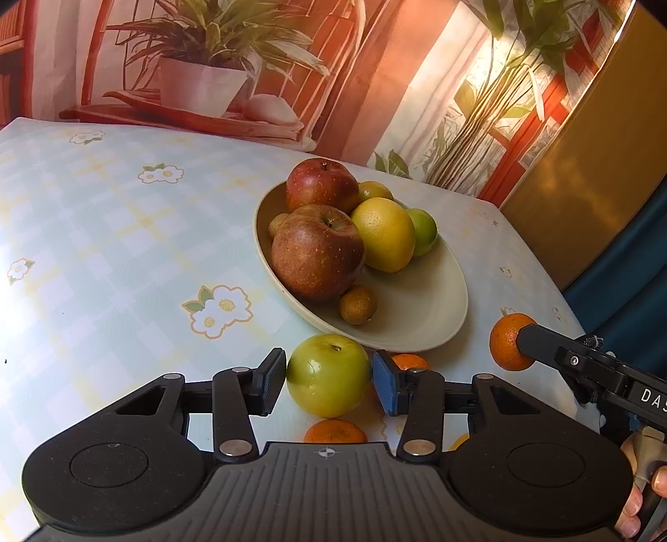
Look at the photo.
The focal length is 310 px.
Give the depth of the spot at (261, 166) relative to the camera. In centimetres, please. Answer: 32.8
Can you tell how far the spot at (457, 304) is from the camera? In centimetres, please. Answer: 25.9
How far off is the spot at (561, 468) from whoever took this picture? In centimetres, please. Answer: 4.2
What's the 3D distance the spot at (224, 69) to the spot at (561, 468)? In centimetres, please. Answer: 51.4
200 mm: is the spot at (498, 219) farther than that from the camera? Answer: Yes
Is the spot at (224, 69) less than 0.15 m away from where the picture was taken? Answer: No
